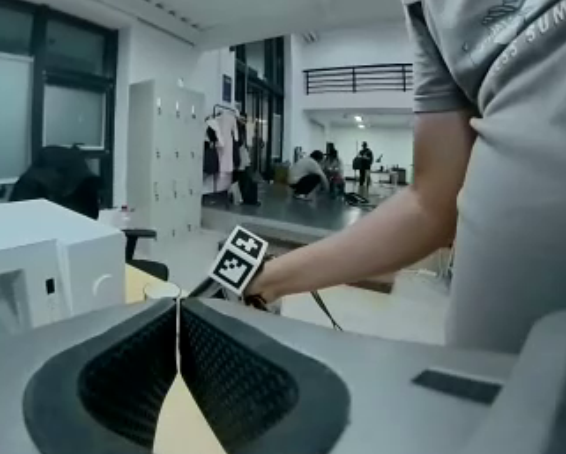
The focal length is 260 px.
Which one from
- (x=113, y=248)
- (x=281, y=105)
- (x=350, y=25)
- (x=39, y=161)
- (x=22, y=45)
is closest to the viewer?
(x=113, y=248)

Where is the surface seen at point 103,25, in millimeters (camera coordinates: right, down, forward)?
(-1857, -2262, 1952)

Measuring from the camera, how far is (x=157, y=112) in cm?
223.8

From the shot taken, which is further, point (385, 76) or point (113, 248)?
point (385, 76)

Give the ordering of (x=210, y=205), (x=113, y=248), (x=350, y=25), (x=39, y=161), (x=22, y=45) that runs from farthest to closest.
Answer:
(x=210, y=205)
(x=350, y=25)
(x=22, y=45)
(x=39, y=161)
(x=113, y=248)

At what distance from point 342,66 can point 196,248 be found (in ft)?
13.245

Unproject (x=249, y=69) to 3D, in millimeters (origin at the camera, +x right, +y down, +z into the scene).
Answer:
(-428, -2700, 4163)

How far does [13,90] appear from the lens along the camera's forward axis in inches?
52.96

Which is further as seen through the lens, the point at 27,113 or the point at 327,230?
the point at 327,230

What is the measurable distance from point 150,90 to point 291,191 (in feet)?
11.932

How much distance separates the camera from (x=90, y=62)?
6.681ft

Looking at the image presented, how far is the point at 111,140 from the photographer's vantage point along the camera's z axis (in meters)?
2.451

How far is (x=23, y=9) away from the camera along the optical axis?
114.5cm

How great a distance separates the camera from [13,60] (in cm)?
124.5

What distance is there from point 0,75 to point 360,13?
12.471 ft

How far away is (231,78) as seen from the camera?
4158 mm

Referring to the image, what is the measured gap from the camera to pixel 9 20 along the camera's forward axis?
107.5cm

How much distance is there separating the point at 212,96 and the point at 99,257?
13.491 feet

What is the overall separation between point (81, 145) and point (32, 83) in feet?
2.825

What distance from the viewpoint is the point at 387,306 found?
2.387 m

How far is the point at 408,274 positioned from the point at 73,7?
4.480 m

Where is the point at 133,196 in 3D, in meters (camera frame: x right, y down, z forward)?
(-1.562, -0.280, 2.510)

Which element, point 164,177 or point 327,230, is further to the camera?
point 327,230
